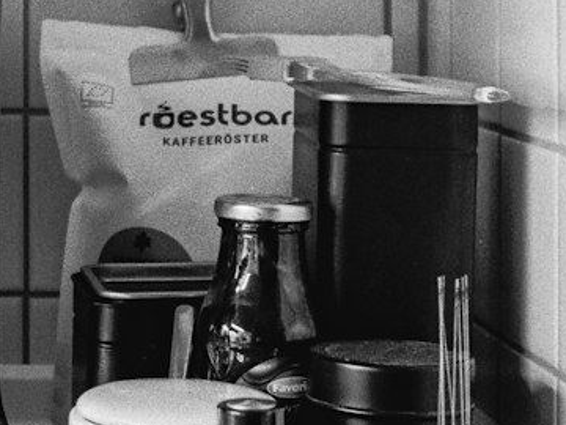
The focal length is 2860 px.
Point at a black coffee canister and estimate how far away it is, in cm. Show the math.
Position in the image: (385, 200)
Endpoints: (376, 337), (393, 81)
Size in the image = √((393 - 376)² + (337 - 81)²) = 257 px
True size ≈ 12.3 cm
Distance = focal length × true size / size in the image = 2860 × 12.3 / 257 = 136.9 cm
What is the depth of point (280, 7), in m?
1.596
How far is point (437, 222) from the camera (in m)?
1.372
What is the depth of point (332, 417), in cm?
127.1
